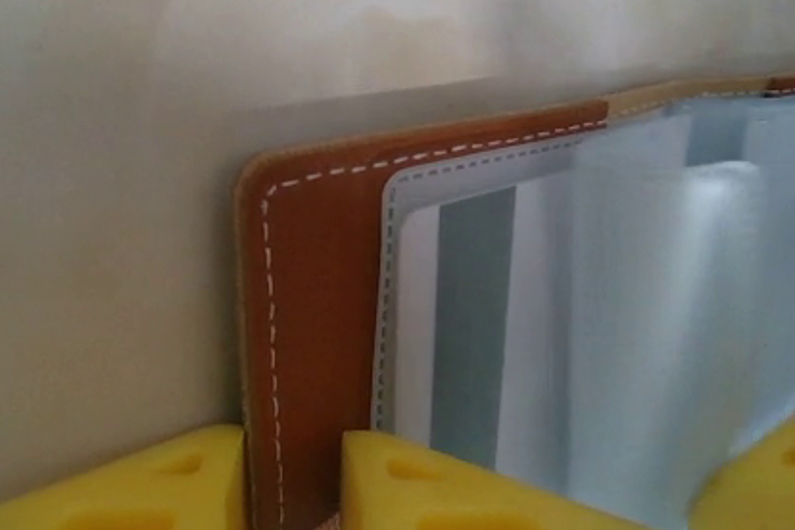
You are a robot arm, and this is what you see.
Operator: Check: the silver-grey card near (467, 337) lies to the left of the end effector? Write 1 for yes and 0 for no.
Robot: 0
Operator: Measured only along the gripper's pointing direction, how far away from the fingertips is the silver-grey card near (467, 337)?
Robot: Still 1.3 centimetres.
